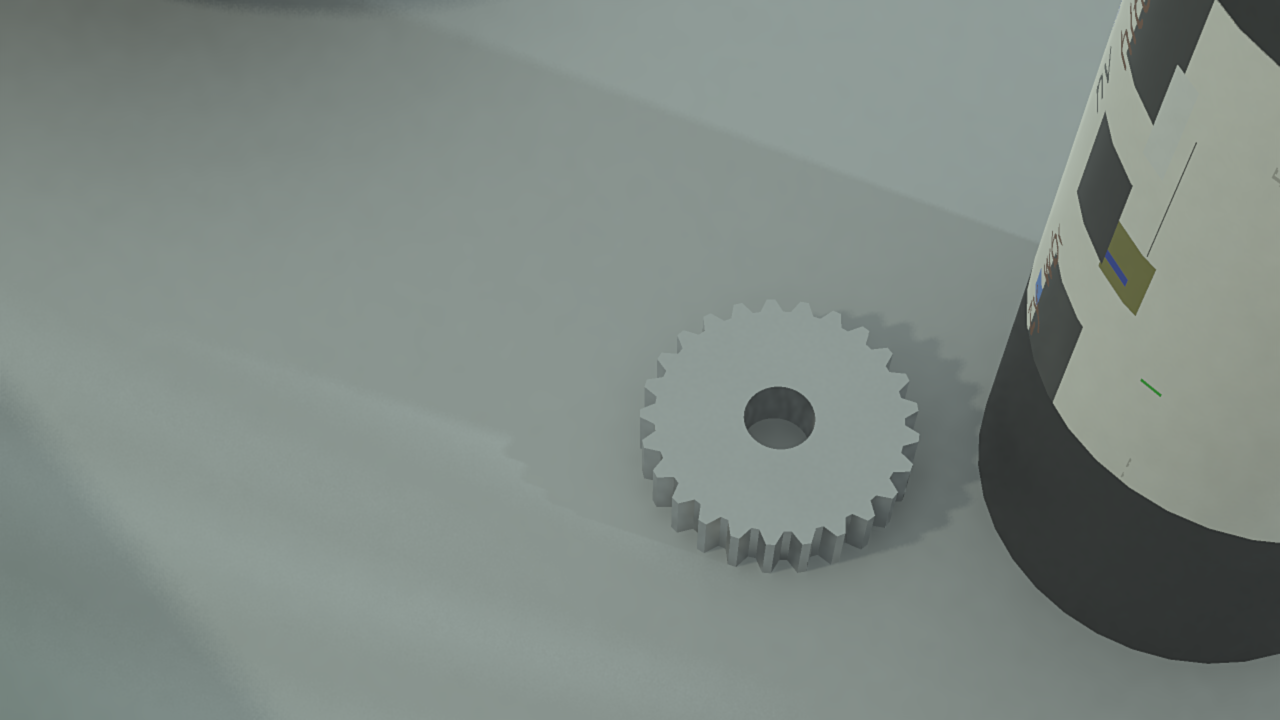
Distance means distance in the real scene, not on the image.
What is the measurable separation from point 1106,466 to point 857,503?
0.042 m

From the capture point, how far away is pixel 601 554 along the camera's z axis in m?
0.262

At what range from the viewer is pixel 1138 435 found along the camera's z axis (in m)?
0.214

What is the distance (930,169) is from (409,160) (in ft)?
0.279

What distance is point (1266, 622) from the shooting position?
0.790ft

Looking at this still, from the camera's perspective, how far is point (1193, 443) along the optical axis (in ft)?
0.681

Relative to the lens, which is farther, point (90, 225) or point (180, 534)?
point (90, 225)

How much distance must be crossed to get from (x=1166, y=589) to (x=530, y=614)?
0.284 ft

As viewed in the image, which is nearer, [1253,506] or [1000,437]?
[1253,506]

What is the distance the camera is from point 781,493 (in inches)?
10.08

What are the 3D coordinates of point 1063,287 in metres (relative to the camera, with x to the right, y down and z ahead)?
(0.050, -0.009, 0.216)

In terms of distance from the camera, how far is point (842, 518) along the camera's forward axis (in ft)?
0.833

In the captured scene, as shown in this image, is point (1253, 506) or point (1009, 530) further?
point (1009, 530)

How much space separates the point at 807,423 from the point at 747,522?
0.87 inches

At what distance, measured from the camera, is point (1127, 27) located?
0.187 meters

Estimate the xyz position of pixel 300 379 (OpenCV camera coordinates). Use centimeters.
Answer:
(-5.2, 0.3, 27.6)

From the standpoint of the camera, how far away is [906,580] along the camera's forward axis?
0.260 meters
